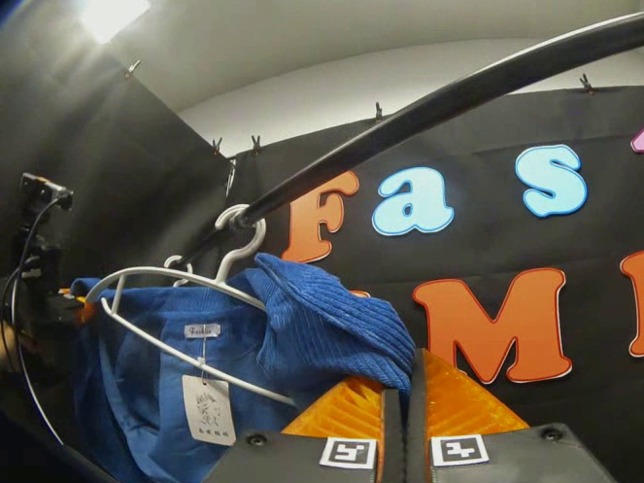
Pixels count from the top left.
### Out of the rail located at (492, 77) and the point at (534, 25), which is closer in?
the rail located at (492, 77)

